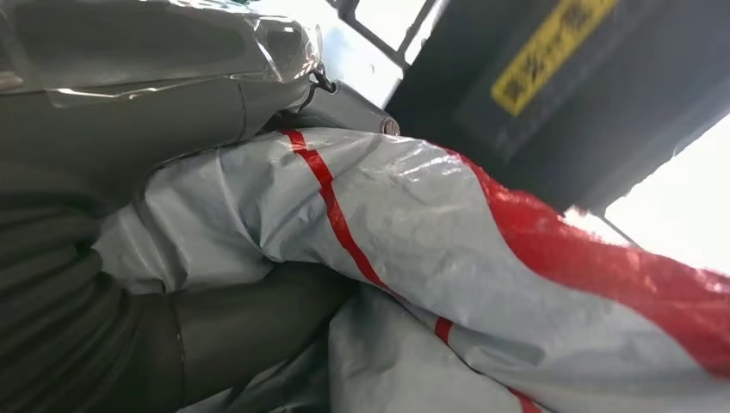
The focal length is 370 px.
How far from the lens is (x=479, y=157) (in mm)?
264

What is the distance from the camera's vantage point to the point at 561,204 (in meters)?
0.250
